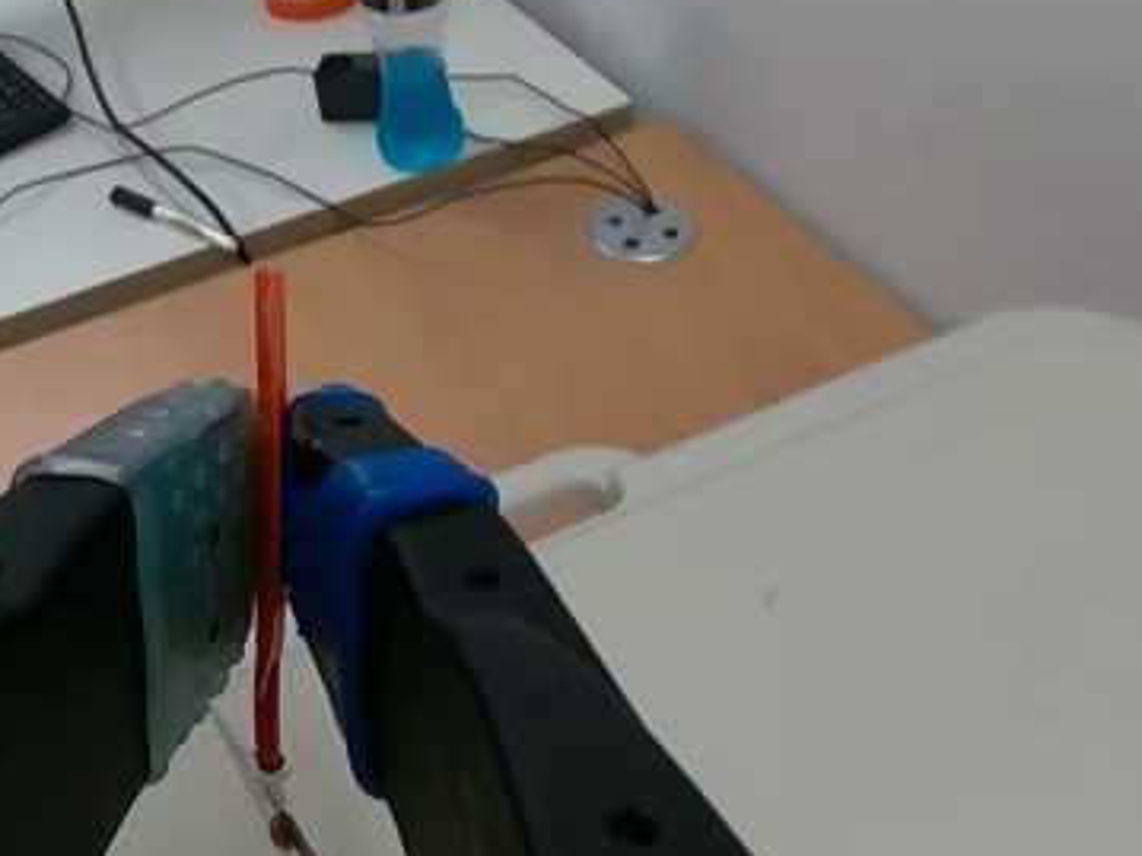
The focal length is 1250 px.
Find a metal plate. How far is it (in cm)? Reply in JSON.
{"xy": [631, 237], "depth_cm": 90.5}
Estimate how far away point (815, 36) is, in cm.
80.6
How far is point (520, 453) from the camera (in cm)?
76.6
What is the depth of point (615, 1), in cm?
101.5
